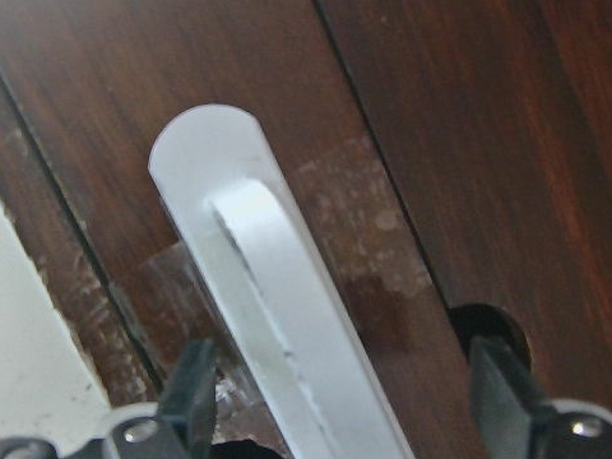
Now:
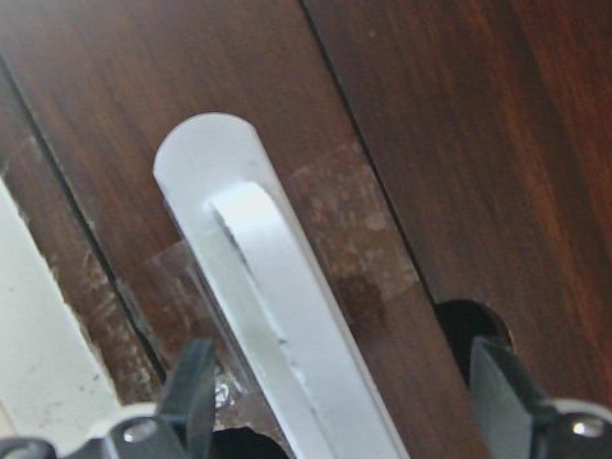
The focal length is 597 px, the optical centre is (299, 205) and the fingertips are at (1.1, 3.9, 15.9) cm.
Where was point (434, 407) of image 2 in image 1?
[446, 417]
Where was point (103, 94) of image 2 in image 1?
[95, 85]
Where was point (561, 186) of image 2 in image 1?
[583, 184]
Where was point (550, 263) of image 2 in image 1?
[570, 265]
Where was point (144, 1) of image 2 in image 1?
out of view
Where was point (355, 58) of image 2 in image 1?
[365, 45]
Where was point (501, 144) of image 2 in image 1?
[520, 138]
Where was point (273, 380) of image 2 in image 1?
[277, 390]
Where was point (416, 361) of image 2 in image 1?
[428, 369]
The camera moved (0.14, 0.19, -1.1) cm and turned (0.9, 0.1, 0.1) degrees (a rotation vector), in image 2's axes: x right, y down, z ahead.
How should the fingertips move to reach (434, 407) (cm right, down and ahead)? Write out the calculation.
Same point in image 1: (446, 417)
Lens distortion: small
Corrected for the turn = (446, 417) rotated by (-0.9, -0.1, -0.1) degrees = (446, 427)
Parallax in y = 427 - 407 = 20 px
Pixels from centre = 427 - 205 = 222 px
Depth = (focal length * move down - pixels from centre * move ahead) / parallax = (597 * 0.19 - 222 * (-1.1)) / 20 = (113.43 - (-244.2)) / 20 = 357.63 / 20 = 17.9 cm
Right of the camera = (x - centre x) * depth / focal length = (434 - 299) * 17.9 / 597 = 4.0 cm
Down from the camera = (y - centre y) * depth / focal length = (407 - 205) * 17.9 / 597 = 6.1 cm
Offset = (right, down, depth) - fingertips = (4.0, 6.1, 17.9) - (1.1, 3.9, 15.9) = (2.9, 2.2, 2.0) cm
Between the fingers? no
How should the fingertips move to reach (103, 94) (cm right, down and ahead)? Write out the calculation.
Same point in image 1: (95, 85)
Lens distortion: small
Corrected for the turn = (95, 85) rotated by (-0.9, -0.1, -0.1) degrees = (94, 95)
Parallax in x = 94 - 103 = -9 px, too small to triangulate
Estimated depth: about 15.6 cm
Right of the camera = (x - centre x) * depth / focal length = (103 - 299) * 15.6 / 597 = -5.1 cm
Down from the camera = (y - centre y) * depth / focal length = (94 - 205) * 15.6 / 597 = -2.9 cm
Offset = (right, down, depth) - fingertips = (-5.1, -2.9, 15.6) - (1.1, 3.9, 15.9) = (-6.2, -6.8, -0.3) cm
Between the fingers? no
